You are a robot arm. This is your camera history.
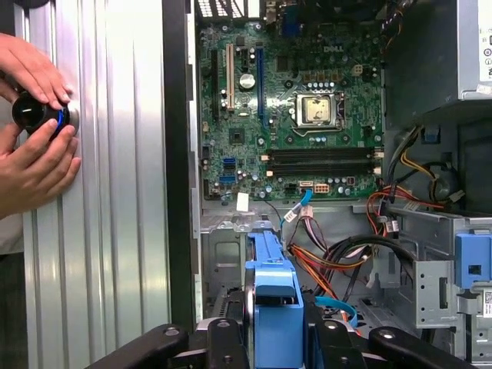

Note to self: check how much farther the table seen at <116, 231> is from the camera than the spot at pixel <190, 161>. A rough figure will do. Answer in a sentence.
Measured from the camera, the table seen at <116, 231> sits behind the spot at pixel <190, 161> by 177 millimeters.
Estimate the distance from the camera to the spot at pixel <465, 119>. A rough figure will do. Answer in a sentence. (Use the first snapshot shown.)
The distance from the camera to the spot at pixel <465, 119> is 369 millimeters.
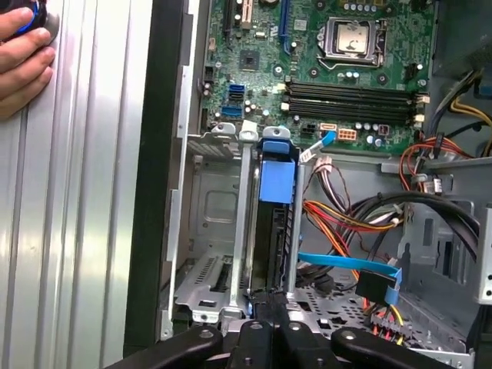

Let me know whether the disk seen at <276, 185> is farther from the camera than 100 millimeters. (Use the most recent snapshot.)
Yes.
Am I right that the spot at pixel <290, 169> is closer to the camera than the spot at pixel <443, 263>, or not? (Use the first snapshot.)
No.
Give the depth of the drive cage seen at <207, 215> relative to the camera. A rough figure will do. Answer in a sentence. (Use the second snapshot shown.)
The distance between the lens and the drive cage seen at <207, 215> is 354 millimeters.
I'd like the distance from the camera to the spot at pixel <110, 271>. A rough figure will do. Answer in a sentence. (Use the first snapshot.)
Looking through the camera, the spot at pixel <110, 271> is about 444 millimeters away.
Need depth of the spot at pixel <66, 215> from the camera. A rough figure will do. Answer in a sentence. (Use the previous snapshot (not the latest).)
The range from the camera to the spot at pixel <66, 215> is 444 millimeters.
